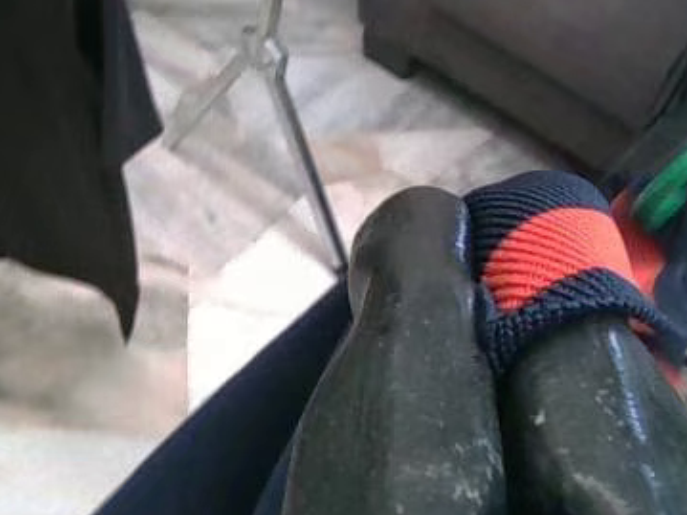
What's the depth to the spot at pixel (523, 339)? Looking through the camera, the spot at pixel (523, 339) is about 2.5 in away.
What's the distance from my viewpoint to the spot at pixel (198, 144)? The camera sees the spot at pixel (198, 144) at a depth of 52.2 in.
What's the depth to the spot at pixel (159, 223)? The distance from the camera to the spot at pixel (159, 223) is 46.5 in.
